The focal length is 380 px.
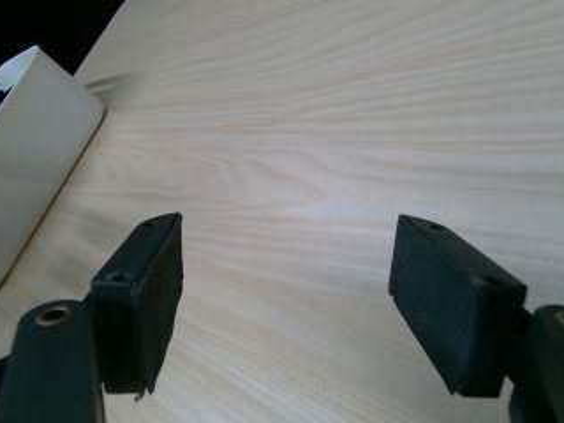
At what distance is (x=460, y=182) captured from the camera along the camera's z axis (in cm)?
16.9

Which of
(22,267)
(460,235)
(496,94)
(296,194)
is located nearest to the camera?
(460,235)

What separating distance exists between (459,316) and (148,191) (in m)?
0.278

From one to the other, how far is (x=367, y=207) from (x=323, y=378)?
80mm

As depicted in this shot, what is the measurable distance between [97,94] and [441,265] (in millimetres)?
542

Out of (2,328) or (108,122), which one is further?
(108,122)

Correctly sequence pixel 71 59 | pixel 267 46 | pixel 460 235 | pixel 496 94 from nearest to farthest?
1. pixel 460 235
2. pixel 496 94
3. pixel 267 46
4. pixel 71 59

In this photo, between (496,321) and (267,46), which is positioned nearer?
(496,321)

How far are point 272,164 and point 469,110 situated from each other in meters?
0.110

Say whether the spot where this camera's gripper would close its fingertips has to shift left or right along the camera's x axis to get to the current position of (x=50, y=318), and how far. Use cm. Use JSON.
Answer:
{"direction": "left", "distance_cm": 4.0}

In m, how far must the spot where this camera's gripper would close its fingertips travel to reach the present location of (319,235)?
0.085

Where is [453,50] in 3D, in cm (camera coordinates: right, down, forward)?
(8.8, -8.3, 20.5)

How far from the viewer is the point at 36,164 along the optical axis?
38.5cm

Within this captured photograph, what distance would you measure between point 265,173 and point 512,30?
0.471 ft

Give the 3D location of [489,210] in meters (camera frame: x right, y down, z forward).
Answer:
(0.081, 0.000, 0.157)

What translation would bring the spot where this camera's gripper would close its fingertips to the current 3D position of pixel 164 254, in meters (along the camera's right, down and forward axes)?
(-0.025, 0.003, -0.032)

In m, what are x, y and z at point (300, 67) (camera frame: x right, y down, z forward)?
(0.013, -0.102, 0.273)

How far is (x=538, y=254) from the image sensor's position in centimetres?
14.1

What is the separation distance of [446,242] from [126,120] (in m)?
0.397

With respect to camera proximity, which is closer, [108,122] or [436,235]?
[436,235]

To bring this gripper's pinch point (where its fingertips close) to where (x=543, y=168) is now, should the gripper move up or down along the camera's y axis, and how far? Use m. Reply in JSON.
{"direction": "up", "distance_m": 0.023}

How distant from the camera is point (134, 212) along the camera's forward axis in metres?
0.306

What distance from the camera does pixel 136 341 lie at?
0.216 ft

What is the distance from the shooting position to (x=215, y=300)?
21.2cm

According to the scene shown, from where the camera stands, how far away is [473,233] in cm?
15.6

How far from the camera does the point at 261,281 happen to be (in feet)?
0.662

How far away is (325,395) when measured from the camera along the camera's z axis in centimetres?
15.6
